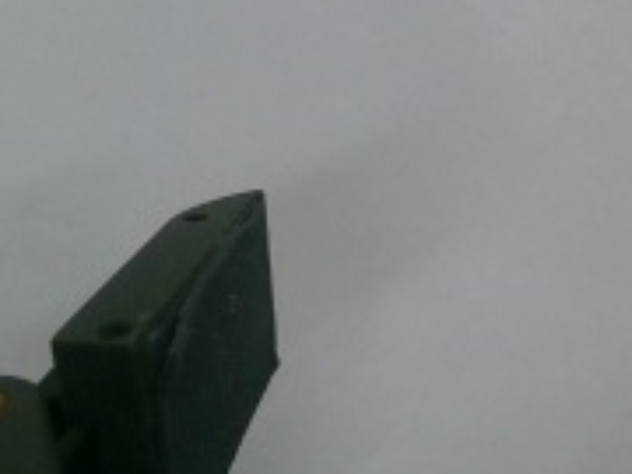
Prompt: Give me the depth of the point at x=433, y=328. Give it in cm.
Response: 17.4 centimeters.

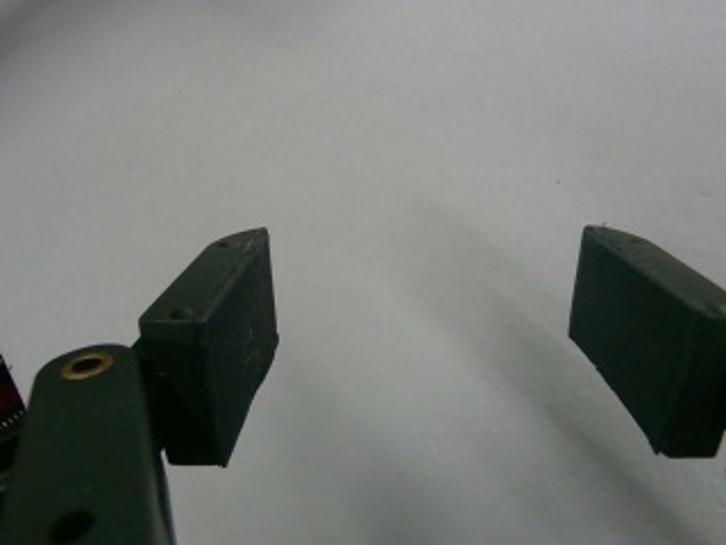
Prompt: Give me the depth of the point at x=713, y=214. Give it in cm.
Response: 13.1 centimeters.

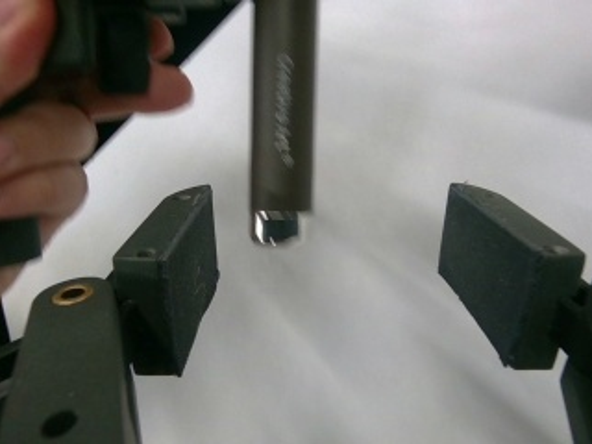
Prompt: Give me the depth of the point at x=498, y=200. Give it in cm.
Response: 9.2 centimeters.

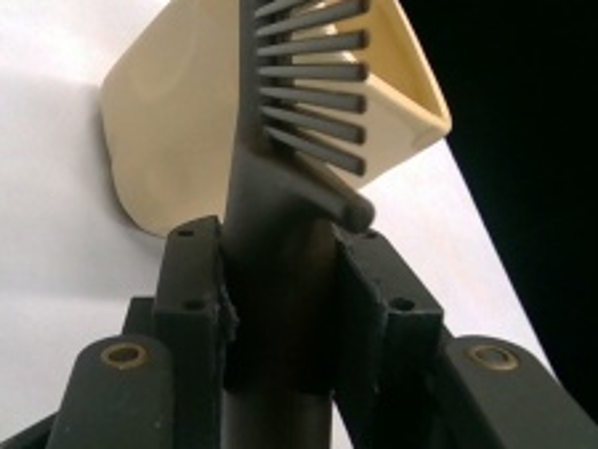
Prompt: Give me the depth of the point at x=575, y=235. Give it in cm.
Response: 120.1 centimeters.

